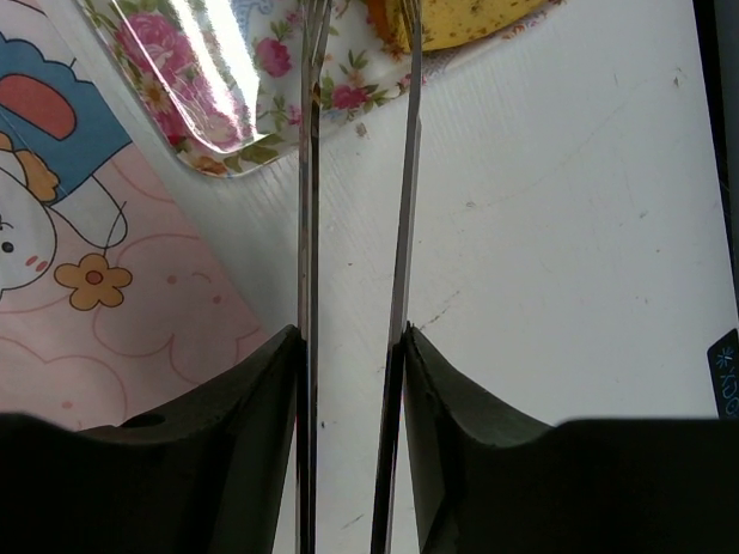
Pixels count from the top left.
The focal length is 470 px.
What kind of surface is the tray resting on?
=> The tray is resting on a white, slightly marked flat surface.
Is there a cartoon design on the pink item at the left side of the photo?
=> Yes, the pink item has a cartoon design on it.
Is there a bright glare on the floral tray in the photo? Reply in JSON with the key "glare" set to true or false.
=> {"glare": true}
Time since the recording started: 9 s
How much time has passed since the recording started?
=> 9 seconds have passed since the recording started.
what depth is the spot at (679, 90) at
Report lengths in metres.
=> 0.289 m.
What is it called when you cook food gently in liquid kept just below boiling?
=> Simmering
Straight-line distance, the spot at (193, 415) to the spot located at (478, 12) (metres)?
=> 0.203 m.
